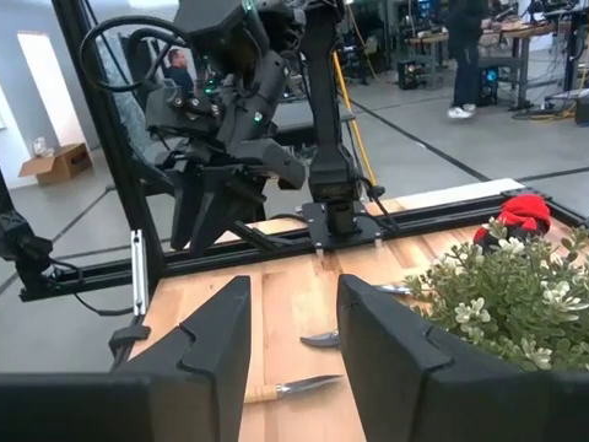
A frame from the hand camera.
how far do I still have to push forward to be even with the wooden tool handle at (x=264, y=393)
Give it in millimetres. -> ~268 mm
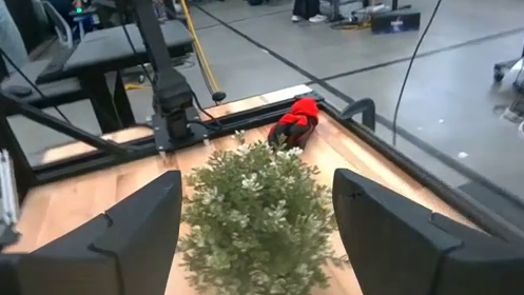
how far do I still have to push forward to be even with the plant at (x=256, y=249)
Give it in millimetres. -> ~168 mm
